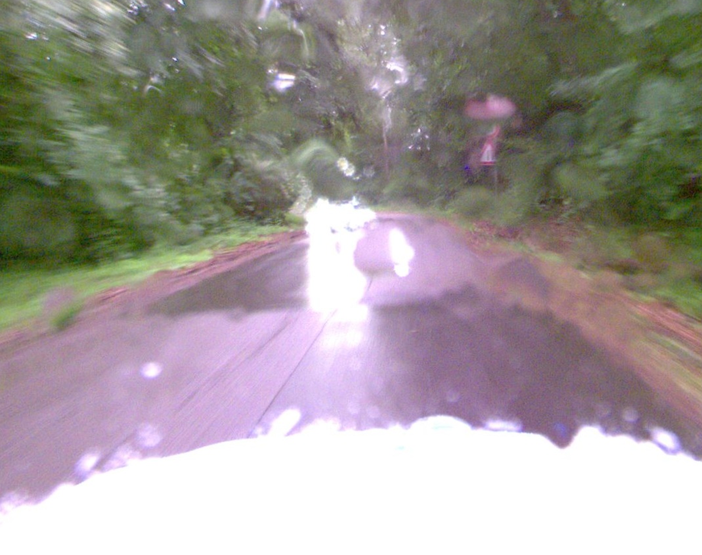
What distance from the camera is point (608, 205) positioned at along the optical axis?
51.3 ft

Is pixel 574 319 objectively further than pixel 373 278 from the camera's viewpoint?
No

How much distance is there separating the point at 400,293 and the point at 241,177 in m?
23.5

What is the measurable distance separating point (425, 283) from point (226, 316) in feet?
11.9

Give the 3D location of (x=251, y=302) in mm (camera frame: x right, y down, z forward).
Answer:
(-1368, 313, 9304)

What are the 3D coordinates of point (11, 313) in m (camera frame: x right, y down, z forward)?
(-4.49, 0.42, 9.07)

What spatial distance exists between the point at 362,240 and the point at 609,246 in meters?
8.85

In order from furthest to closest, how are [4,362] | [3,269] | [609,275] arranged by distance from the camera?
[3,269] → [609,275] → [4,362]

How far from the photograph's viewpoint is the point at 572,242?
15780 mm

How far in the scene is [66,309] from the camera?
377 inches

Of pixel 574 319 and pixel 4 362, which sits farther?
pixel 574 319

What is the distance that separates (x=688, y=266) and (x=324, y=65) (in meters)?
41.6

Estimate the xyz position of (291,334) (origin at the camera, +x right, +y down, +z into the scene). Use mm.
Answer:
(-607, 587, 7155)

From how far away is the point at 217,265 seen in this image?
1524 cm

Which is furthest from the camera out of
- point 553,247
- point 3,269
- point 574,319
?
point 553,247

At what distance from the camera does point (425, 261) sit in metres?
14.2

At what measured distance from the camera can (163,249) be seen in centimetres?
1700

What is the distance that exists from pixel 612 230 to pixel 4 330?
38.3 feet

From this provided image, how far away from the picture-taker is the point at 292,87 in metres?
40.0

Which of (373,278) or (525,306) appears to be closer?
(525,306)

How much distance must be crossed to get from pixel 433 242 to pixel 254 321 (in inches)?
457

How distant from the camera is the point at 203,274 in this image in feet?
43.7

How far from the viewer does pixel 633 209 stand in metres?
14.5
